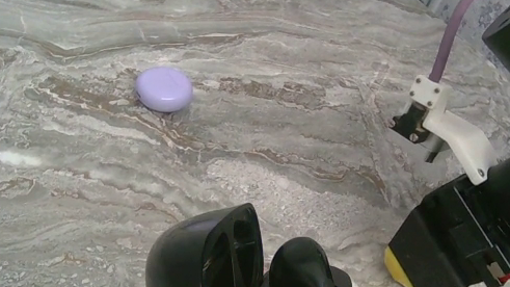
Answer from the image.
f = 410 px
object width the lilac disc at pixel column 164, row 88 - 1.9 inches
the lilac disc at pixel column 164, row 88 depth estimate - 13.9 inches
